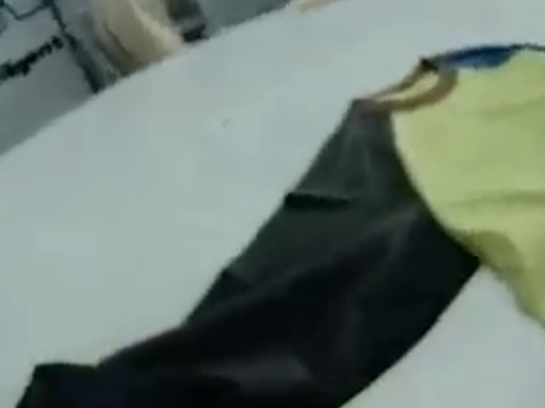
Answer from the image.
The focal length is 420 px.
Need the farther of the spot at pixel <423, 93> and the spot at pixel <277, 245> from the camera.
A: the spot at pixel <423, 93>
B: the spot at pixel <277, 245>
A
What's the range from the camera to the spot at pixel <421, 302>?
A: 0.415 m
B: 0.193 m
B
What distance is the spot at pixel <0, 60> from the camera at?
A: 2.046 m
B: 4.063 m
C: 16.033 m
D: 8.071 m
A
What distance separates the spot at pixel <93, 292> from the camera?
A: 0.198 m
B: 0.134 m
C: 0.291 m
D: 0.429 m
C
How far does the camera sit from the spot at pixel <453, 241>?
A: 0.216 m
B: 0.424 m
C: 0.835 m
A
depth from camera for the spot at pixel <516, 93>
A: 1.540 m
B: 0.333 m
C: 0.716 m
B
